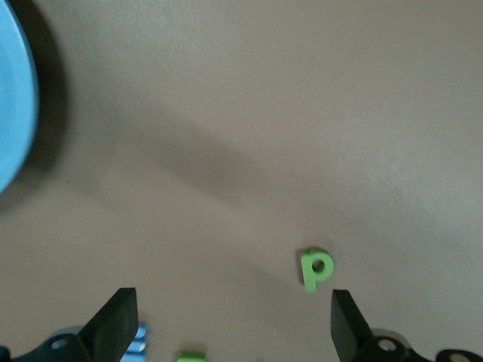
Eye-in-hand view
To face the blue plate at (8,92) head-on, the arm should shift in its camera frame up.
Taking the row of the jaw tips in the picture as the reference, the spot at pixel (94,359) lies below it.
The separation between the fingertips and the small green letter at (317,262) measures 114 mm.
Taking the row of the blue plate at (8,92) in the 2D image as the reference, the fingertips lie below it.
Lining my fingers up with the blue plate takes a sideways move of 159 mm to the left.
